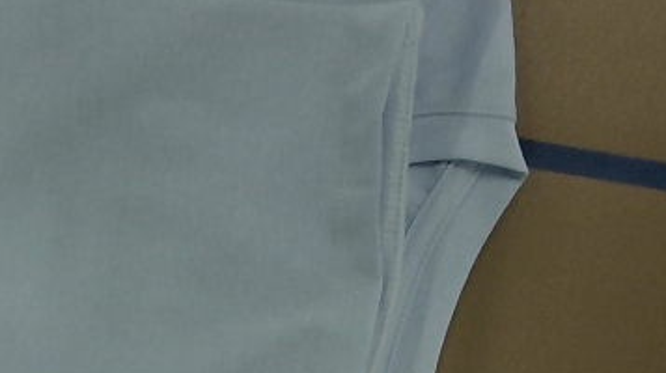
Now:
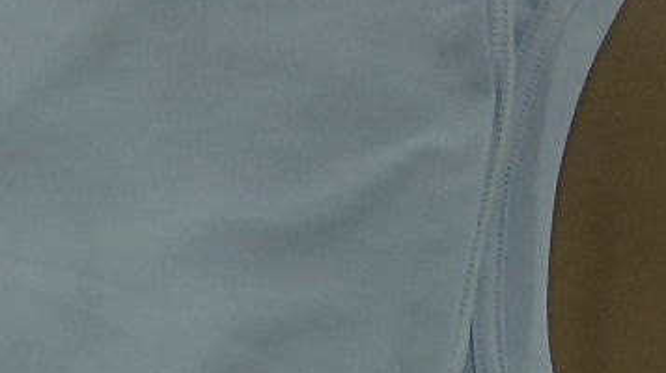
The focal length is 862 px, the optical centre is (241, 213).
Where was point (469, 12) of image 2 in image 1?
[364, 192]
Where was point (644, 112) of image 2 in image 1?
[522, 309]
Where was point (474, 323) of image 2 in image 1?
out of view
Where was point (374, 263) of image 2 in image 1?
out of view
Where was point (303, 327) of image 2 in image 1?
out of view
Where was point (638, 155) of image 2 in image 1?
[514, 350]
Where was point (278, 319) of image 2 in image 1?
out of view
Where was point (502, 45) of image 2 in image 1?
[394, 228]
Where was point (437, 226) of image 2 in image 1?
out of view
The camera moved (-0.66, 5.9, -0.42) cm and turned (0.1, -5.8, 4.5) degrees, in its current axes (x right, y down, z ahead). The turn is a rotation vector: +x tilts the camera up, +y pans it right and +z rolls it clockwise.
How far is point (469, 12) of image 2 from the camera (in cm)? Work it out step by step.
Same point in image 1: (364, 192)
Lens distortion: small
With the camera's turn undone = (364, 192) rotated by (-0.1, 5.8, -4.5) degrees = (453, 180)
Parallax in y = 180 - 12 = 168 px
Pixels from centre = 180 - 213 = -33 px
Depth = (focal length · move down - pixels from centre · move ahead) / parallax = (862 · 5.9 - (-33) · (-0.42)) / 168 = (5085.8 - 13.86) / 168 = 5071.94 / 168 = 30.2 cm
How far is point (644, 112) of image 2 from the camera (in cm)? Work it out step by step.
Same point in image 1: (522, 309)
Lens distortion: small
With the camera's turn undone = (522, 309) rotated by (-0.1, 5.8, -4.5) degrees = (629, 288)
Parallax in y = 288 - 112 = 176 px
Pixels from centre = 288 - 213 = 75 px
Depth = (focal length · move down - pixels from centre · move ahead) / parallax = (862 · 5.9 - 75 · (-0.42)) / 176 = (5085.8 - (-31.5)) / 176 = 5117.3 / 176 = 29.1 cm
